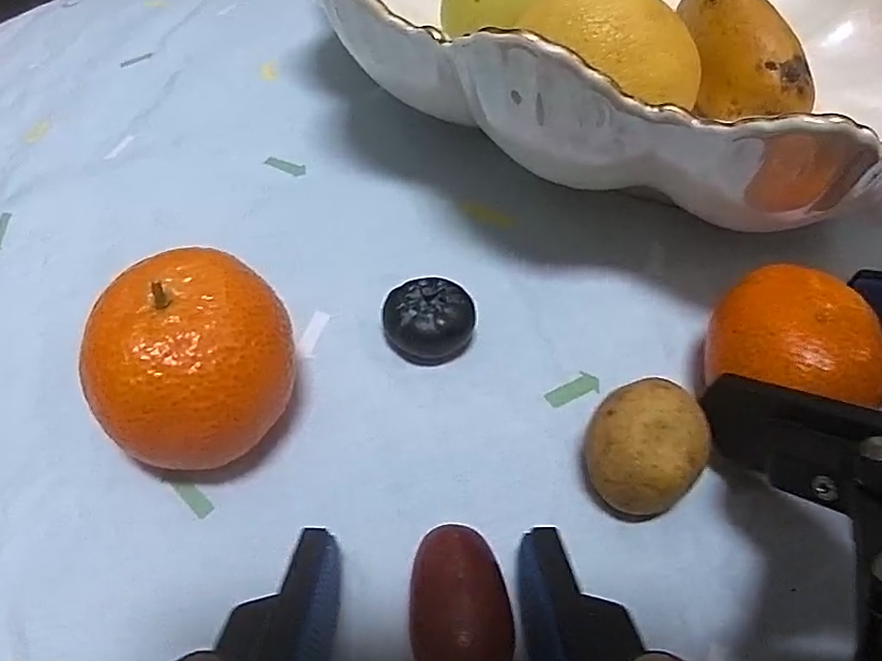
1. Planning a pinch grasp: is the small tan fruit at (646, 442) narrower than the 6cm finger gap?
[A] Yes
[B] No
A
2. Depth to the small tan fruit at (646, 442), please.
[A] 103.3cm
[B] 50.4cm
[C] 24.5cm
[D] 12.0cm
D
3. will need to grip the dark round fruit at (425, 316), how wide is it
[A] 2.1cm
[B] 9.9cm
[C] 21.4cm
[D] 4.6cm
A
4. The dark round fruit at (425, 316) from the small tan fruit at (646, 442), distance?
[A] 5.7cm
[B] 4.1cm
A
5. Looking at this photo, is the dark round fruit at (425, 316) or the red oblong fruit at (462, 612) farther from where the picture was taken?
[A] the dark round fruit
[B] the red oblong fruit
A
